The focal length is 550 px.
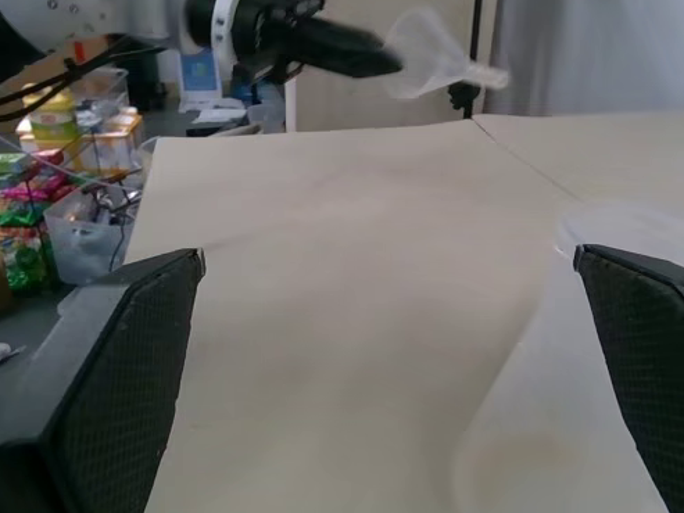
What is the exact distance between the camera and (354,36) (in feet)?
1.135

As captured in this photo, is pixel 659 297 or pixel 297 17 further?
pixel 297 17

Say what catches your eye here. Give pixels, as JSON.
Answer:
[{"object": "bottle", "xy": [597, 372]}, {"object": "funnel", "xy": [433, 54]}]

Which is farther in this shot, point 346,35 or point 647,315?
point 346,35

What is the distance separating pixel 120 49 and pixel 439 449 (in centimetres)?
33.1

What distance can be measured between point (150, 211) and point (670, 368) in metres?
0.479

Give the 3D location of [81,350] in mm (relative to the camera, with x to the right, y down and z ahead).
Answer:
(-30, 11, 65)

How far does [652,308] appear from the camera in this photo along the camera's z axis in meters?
0.076

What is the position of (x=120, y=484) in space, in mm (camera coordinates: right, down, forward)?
(-27, 28, 69)

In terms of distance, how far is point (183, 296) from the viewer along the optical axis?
9.4 cm

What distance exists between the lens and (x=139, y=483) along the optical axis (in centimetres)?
7.5

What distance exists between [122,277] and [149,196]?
0.482 metres

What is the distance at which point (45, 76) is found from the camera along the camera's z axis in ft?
1.305

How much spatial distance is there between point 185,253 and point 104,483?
4.3cm

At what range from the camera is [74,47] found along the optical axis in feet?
1.226

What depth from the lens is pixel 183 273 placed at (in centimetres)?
9.5

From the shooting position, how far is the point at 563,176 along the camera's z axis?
1.961ft
